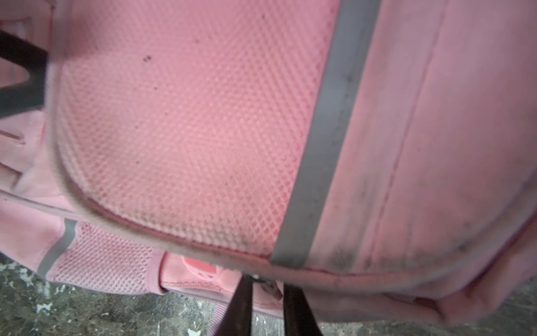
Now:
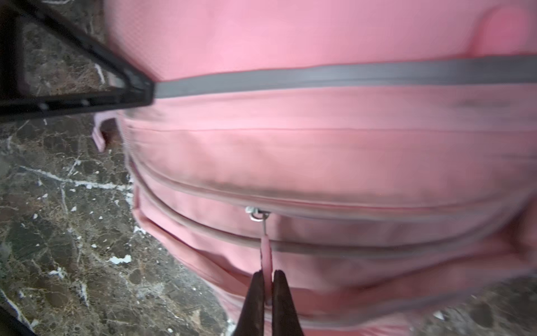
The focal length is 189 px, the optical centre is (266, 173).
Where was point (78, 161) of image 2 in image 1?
out of view
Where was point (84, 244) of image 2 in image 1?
out of view
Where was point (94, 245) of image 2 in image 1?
out of view
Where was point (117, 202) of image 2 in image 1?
[13, 285]
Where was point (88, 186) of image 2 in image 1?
out of view
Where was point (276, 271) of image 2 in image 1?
moved
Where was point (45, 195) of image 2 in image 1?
out of view
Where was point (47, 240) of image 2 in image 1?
out of view
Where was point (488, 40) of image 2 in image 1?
out of view
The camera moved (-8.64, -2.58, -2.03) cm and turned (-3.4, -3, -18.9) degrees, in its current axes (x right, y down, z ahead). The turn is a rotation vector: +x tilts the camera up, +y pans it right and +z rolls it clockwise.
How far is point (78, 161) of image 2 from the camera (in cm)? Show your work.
In image 1: out of view, so can't triangulate
Depth by eye ≈ 24.7 cm
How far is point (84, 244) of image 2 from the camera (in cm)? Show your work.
In image 1: out of view, so can't triangulate
Depth by eye ≈ 23.9 cm
